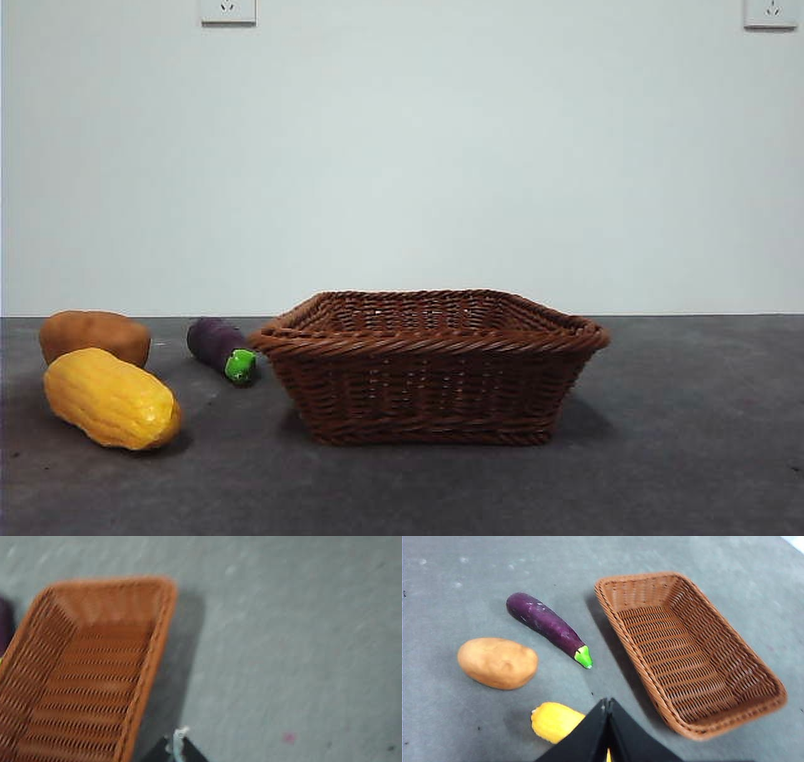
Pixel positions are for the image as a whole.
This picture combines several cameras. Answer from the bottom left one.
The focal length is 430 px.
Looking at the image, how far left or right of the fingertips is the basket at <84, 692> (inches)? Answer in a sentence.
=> I need to move sideways to line up with the basket at <84, 692>, and the move is 4.4 inches left.
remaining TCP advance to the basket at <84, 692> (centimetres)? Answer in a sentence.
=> In the pointing direction, the distance still to close between the jaws and the basket at <84, 692> is 34.6 centimetres.
